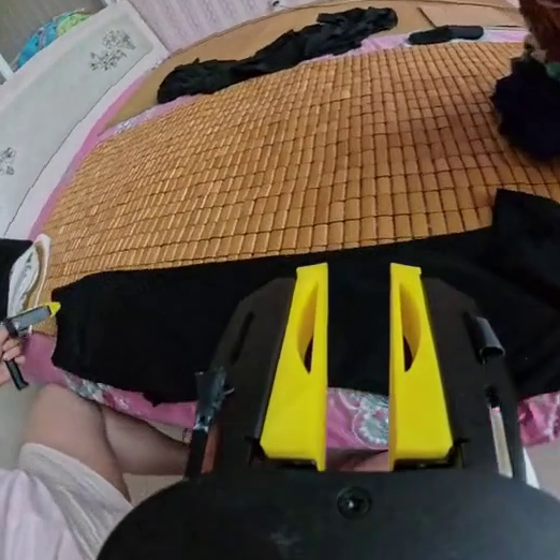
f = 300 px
* **measured depth of the point at (192, 28):** 154.8 centimetres
* **distance from camera to the point at (410, 141):** 46.2 centimetres
* **extra camera distance the point at (161, 326) compared to the point at (504, 309):** 21.8 centimetres
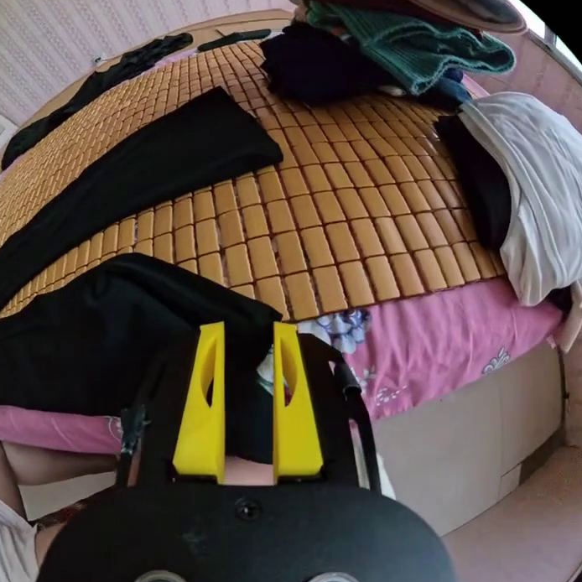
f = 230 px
* **measured depth of the point at (150, 453):** 4.9 centimetres
* **distance from camera to the point at (289, 447):** 5.8 centimetres
* **extra camera distance the point at (290, 157) compared to the point at (409, 351):** 7.1 centimetres
